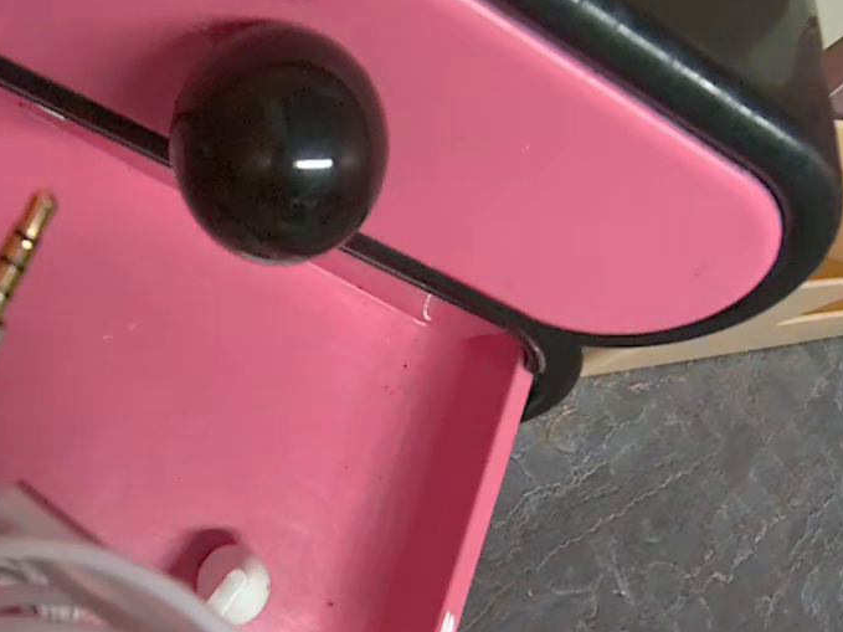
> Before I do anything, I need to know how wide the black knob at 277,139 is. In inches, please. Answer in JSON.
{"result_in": 1.1}
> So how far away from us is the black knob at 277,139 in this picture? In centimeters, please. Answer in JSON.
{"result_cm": 10.8}
